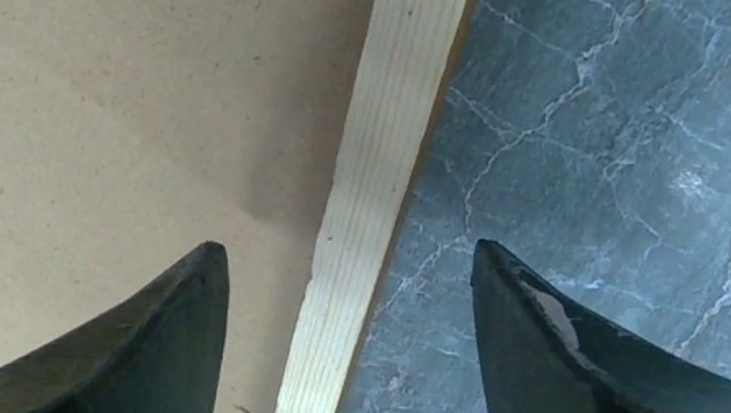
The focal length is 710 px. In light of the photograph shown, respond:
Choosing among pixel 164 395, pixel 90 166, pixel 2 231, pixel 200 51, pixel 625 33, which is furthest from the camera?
pixel 2 231

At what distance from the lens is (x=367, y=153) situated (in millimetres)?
147

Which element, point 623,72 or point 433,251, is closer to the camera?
point 623,72

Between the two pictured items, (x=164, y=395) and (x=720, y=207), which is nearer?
(x=164, y=395)

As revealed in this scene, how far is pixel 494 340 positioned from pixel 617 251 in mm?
43

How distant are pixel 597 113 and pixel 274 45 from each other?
0.217 feet

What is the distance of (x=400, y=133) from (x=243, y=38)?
1.51 inches

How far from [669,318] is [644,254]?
1.7 cm

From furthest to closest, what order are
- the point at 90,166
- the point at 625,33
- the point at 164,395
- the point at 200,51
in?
the point at 90,166 → the point at 200,51 → the point at 625,33 → the point at 164,395

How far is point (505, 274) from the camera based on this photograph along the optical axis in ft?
0.390

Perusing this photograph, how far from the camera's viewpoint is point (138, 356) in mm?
87

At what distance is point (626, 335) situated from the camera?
94 mm

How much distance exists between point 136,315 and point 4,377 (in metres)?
0.022

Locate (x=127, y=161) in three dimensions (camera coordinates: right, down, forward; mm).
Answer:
(-58, -11, 172)

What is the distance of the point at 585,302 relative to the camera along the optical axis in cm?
16.0

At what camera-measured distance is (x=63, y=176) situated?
0.598 ft

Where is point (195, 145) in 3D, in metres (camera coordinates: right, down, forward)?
(-0.039, -0.014, 0.163)

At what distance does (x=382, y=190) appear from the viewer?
15.2cm

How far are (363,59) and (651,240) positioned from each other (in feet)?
0.230

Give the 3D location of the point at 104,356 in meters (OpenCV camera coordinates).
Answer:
(-0.032, 0.018, 0.086)

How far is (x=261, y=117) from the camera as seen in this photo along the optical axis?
0.155m

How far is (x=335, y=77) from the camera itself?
0.146m
